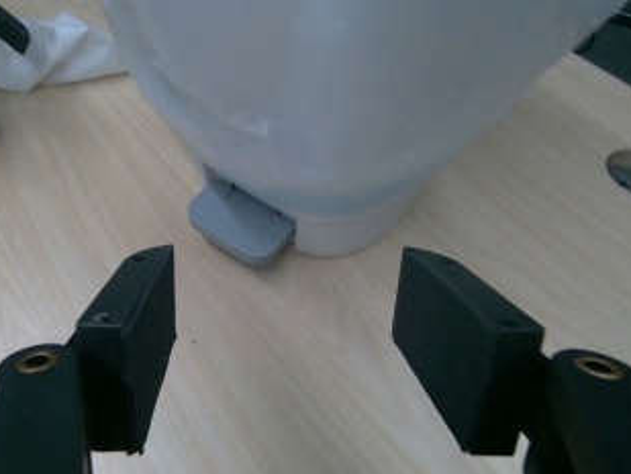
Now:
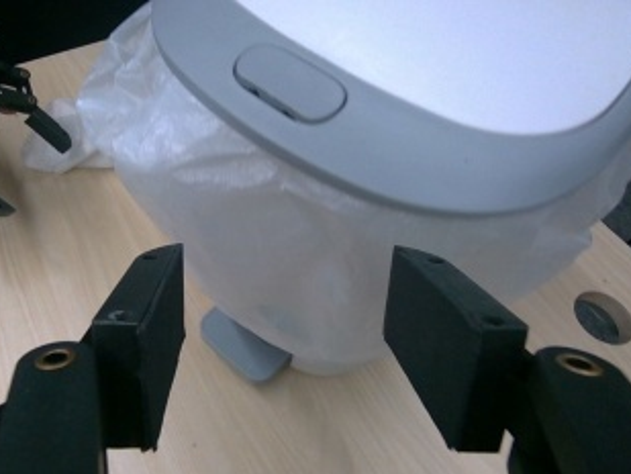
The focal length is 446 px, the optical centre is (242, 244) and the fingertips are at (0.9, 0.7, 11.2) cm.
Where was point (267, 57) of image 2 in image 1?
out of view
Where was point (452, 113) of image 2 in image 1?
out of view
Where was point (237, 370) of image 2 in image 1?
[235, 257]
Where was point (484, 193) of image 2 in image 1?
out of view
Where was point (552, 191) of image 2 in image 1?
out of view
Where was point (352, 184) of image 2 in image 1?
out of view
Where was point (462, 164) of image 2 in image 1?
out of view
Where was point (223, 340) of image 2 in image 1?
[215, 222]
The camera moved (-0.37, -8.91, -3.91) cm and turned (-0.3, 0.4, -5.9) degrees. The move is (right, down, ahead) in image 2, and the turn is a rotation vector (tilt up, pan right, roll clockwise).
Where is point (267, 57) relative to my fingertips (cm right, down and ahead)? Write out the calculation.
Match in image 1: out of view, so can't triangulate
Depth by eye ≈ 15.3 cm
Right of the camera = (x - centre x) × depth / focal length = (267 - 242) × 15.3 / 446 = 0.9 cm
Down from the camera = (y - centre y) × depth / focal length = (57 - 244) × 15.3 / 446 = -6.4 cm
Offset = (right, down, depth) - fingertips = (0.9, -6.4, 15.3) - (0.9, 0.7, 11.2) = (0.0, -7.1, 4.1) cm
Between the fingers? no
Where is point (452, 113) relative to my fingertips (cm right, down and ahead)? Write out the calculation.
Match in image 1: out of view, so can't triangulate
Depth by eye ≈ 14.1 cm
Right of the camera = (x - centre x) × depth / focal length = (452 - 242) × 14.1 / 446 = 6.6 cm
Down from the camera = (y - centre y) × depth / focal length = (113 - 244) × 14.1 / 446 = -4.1 cm
Offset = (right, down, depth) - fingertips = (6.6, -4.1, 14.1) - (0.9, 0.7, 11.2) = (5.7, -4.8, 2.9) cm
Between the fingers? no
